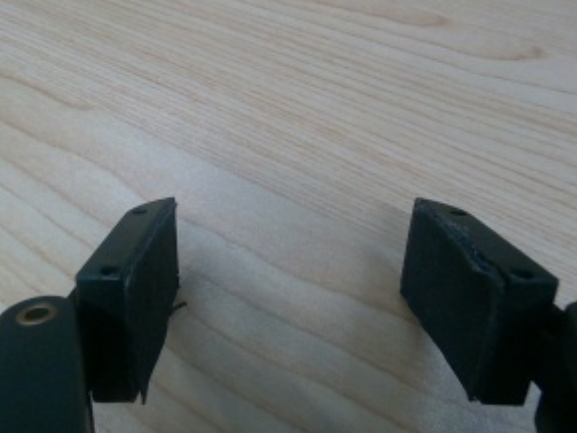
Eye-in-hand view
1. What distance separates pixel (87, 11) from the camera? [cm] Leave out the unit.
15.6
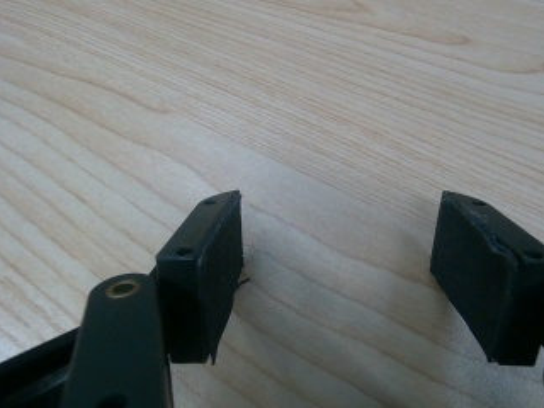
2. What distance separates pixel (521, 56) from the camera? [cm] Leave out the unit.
14.4
